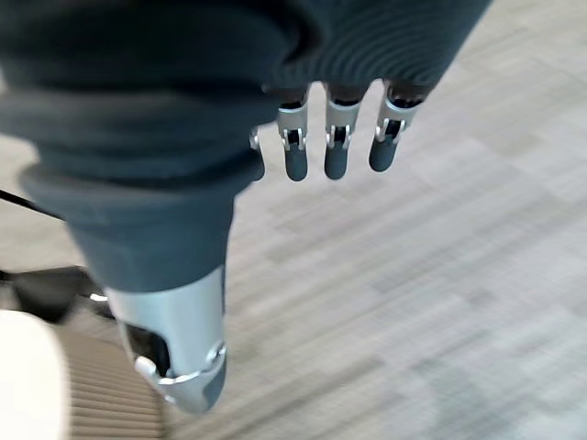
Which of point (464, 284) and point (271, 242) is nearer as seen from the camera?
point (464, 284)

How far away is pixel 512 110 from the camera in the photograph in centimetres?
85.8

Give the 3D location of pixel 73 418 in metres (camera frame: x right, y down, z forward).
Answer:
(-0.323, 0.285, 0.452)

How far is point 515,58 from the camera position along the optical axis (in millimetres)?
974

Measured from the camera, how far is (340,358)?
603 mm

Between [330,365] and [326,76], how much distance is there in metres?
0.625

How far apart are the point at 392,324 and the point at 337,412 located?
0.205m

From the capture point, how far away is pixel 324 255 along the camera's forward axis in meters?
0.733

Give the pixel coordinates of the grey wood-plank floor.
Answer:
(459, 303)

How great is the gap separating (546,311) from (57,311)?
1.161 m

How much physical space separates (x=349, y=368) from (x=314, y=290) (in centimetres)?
18.0

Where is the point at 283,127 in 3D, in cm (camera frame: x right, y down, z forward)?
(0.2, -5.3, 14.2)

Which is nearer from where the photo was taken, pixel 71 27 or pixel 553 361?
pixel 71 27

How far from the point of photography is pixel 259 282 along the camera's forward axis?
2.398ft

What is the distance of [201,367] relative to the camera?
0.242ft

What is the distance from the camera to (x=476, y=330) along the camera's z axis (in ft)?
1.907

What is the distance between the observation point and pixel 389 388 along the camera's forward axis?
1.841 feet
